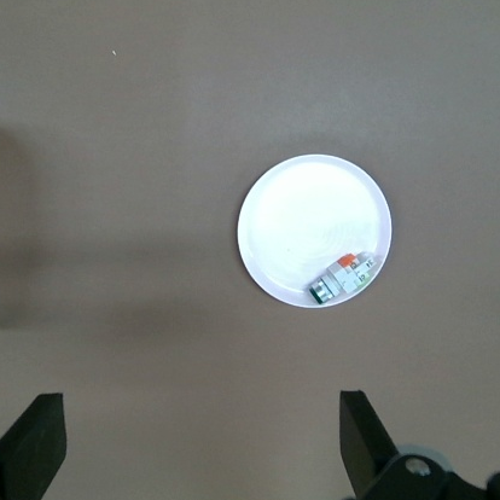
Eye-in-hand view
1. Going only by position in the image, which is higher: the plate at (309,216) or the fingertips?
The plate at (309,216).
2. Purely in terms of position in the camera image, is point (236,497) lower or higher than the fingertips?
Lower.
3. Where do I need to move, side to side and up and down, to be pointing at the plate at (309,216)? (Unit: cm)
Right by 10.9 cm, up by 2.8 cm.
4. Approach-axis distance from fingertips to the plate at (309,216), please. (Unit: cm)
42.1 cm.
